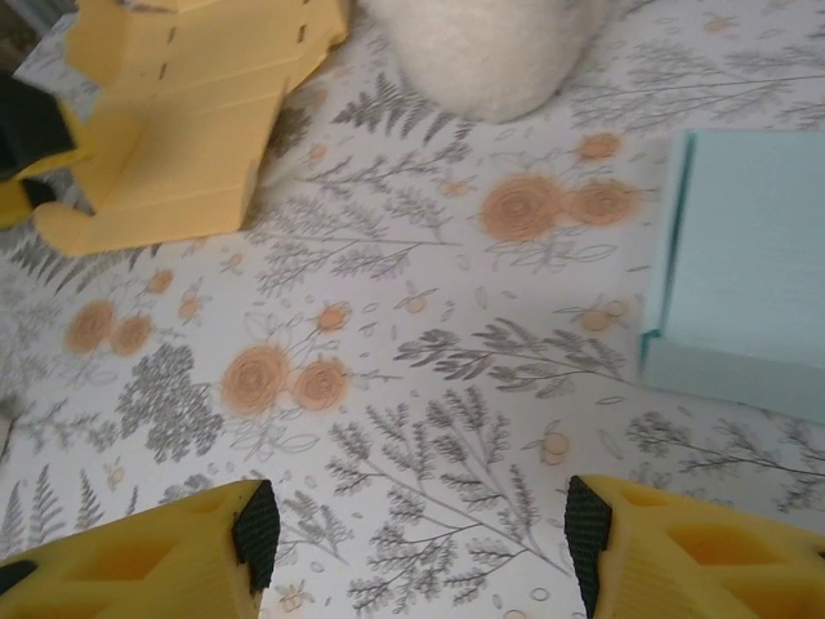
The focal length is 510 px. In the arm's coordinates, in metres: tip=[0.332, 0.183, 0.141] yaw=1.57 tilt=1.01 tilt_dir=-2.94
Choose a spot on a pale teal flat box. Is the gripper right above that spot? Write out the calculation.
Pale teal flat box: at (748, 258)
Going straight down, the gripper lands at: (519, 556)
Offset right in the image ≈ 0.100 m
Offset up in the image ≈ 0.090 m
Image right, in the arm's axes = (cos(yaw), sin(yaw)) = (cos(1.57), sin(1.57)) = (0.001, 1.000)
Image up, in the arm's axes = (-sin(yaw), cos(yaw)) = (-1.000, 0.001)
Move = offset right · image right + offset up · image up = 0.100 · (0.001, 1.000) + 0.090 · (-1.000, 0.001) = (-0.090, 0.100) m
Goal = tip + move = (0.332, 0.183) + (-0.090, 0.100) = (0.242, 0.283) m
Distance to move = √((-0.090)² + 0.100²) = 0.135 m
Lined up (within 0.02 m)? 0.135 ≥ 0.02, so no
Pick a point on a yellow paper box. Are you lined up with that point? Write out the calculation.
Yellow paper box: at (194, 116)
Going straight down, the gripper lands at: (519, 556)
Offset right in the image ≈ -0.226 m
Offset up in the image ≈ 0.335 m
Image right, in the arm's axes = (cos(yaw), sin(yaw)) = (cos(1.57), sin(1.57)) = (0.001, 1.000)
Image up, in the arm's axes = (-sin(yaw), cos(yaw)) = (-1.000, 0.001)
Move = offset right · image right + offset up · image up = -0.226 · (0.001, 1.000) + 0.335 · (-1.000, 0.001) = (-0.335, -0.226) m
Goal = tip + move = (0.332, 0.183) + (-0.335, -0.226) = (-0.003, -0.043) m
Distance to move = √((-0.335)² + (-0.226)²) = 0.404 m
Lined up (within 0.02 m)? 0.404 ≥ 0.02, so no
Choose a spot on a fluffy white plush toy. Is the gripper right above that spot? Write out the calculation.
Fluffy white plush toy: at (484, 45)
Going straight down, the gripper lands at: (519, 556)
Offset right in the image ≈ 0.019 m (measured parallel to the ground, though from here the point appears left of the landing spot)
Offset up in the image ≈ 0.224 m
Image right, in the arm's axes = (cos(yaw), sin(yaw)) = (cos(1.57), sin(1.57)) = (0.001, 1.000)
Image up, in the arm's axes = (-sin(yaw), cos(yaw)) = (-1.000, 0.001)
Move = offset right · image right + offset up · image up = 0.019 · (0.001, 1.000) + 0.224 · (-1.000, 0.001) = (-0.224, 0.019) m
Goal = tip + move = (0.332, 0.183) + (-0.224, 0.019) = (0.108, 0.202) m
Distance to move = √((-0.224)² + 0.019²) = 0.225 m
Lined up (within 0.02 m)? 0.225 ≥ 0.02, so no
